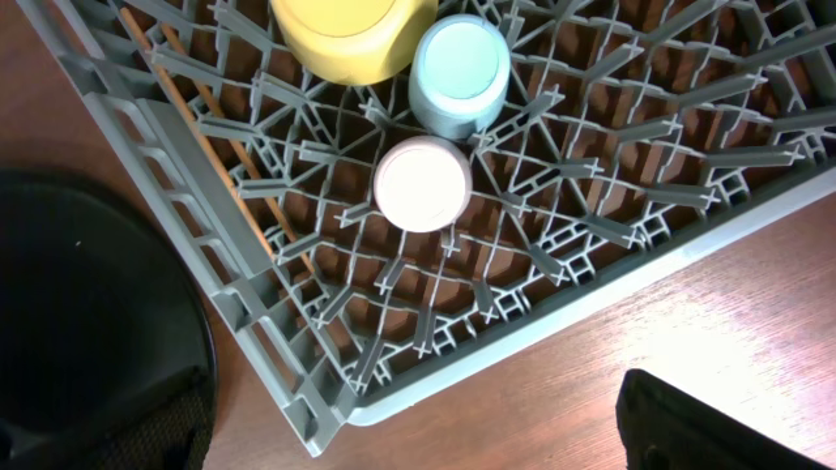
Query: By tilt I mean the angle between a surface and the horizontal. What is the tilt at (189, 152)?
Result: 85°
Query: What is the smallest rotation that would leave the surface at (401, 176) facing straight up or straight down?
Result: 2°
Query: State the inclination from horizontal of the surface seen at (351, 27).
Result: 1°
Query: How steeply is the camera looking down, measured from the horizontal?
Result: 81°
